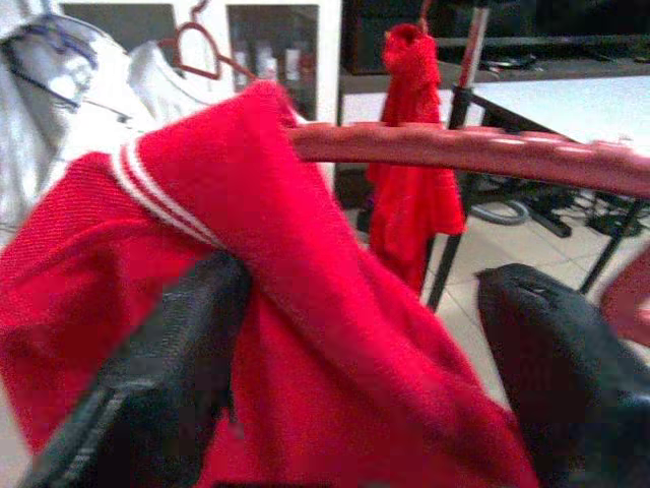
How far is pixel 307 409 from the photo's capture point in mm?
99

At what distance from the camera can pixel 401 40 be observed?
24.07 inches

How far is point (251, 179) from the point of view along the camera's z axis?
8.0cm

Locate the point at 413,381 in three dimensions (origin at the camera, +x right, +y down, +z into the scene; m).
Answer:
(0.018, 0.028, 0.086)

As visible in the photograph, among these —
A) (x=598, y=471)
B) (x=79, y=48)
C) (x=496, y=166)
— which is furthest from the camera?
(x=79, y=48)

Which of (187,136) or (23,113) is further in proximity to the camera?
(23,113)

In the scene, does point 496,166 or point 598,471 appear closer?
point 598,471

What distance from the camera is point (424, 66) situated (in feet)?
1.910

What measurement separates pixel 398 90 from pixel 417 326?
0.598 meters

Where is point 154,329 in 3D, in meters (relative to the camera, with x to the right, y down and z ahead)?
(-0.032, 0.015, 0.075)

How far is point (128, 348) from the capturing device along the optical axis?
6.8 centimetres

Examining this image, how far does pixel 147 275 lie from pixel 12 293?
31 millimetres

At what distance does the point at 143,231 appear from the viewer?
0.093 meters

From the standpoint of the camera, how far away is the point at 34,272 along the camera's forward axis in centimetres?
9.4

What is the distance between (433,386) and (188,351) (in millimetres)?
51

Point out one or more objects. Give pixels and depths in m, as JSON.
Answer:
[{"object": "cloth", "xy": [304, 334], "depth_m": 0.091}]

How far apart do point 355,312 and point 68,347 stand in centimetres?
7.3

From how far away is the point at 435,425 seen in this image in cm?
8.5
